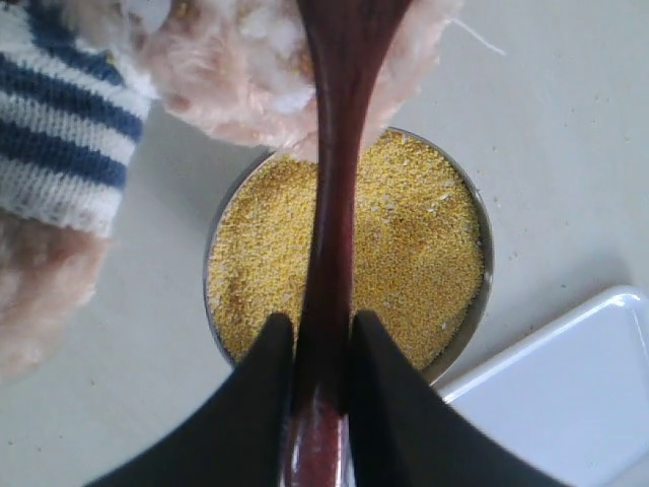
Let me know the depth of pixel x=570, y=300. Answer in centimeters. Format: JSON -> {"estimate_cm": 37.9}
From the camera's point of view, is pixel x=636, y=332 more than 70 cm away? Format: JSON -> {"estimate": false}
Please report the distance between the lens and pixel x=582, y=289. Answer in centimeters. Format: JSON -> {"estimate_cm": 38.0}
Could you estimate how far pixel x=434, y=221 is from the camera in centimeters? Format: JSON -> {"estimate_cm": 26.4}
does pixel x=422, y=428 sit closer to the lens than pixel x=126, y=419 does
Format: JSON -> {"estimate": true}
